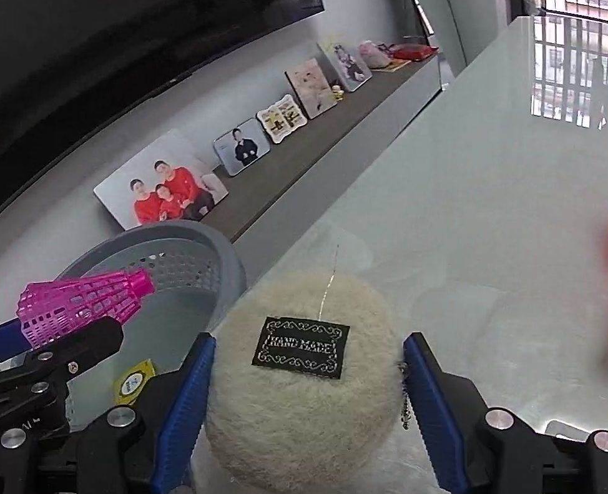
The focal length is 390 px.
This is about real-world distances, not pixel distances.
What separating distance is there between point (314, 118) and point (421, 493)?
1285 millimetres

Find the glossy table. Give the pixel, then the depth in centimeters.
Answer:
(494, 203), 26.3 centimeters

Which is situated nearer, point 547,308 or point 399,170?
point 547,308

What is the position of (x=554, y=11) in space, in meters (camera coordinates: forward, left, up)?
(2.568, -2.382, 2.276)

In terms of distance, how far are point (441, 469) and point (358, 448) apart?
0.079 ft

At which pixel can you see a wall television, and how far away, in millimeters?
(57, 17), 598 millimeters

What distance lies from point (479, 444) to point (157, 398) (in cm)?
7.3

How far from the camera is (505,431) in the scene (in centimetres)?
6.5

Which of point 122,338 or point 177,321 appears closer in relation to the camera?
point 122,338

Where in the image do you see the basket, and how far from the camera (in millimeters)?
[207,248], 376 millimeters

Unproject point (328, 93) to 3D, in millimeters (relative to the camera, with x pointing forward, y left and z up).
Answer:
(1318, -89, 557)

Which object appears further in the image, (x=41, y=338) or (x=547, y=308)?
(x=547, y=308)

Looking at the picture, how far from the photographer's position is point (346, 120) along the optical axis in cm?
122.8

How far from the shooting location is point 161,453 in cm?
6.5

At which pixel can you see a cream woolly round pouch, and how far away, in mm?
[301,404], 91 mm

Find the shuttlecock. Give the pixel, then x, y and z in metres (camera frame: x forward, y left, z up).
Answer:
(83, 303), at (0.158, 0.104, -0.026)

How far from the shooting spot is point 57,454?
0.062 metres

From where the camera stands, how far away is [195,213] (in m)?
0.985

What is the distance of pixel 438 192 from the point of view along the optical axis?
0.288 m

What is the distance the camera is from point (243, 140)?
1121 millimetres

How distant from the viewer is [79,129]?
0.733 meters

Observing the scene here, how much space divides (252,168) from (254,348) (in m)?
1.067
